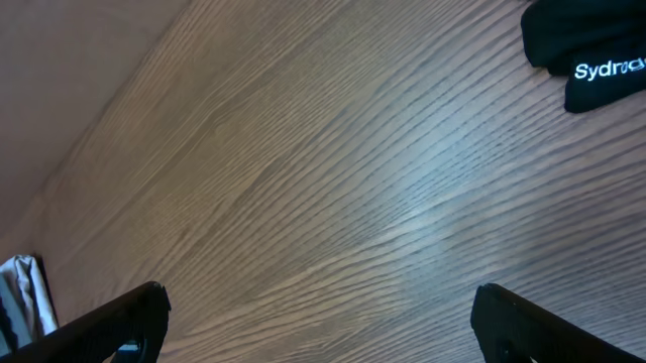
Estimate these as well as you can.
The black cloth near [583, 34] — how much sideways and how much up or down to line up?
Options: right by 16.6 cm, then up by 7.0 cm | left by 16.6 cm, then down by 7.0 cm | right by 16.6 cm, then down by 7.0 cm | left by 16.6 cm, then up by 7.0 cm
right by 16.6 cm, then up by 7.0 cm
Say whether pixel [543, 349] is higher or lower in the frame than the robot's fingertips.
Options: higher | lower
lower
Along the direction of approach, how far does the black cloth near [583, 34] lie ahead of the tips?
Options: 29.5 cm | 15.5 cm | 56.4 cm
15.5 cm
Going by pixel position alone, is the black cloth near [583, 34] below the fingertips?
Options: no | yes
no
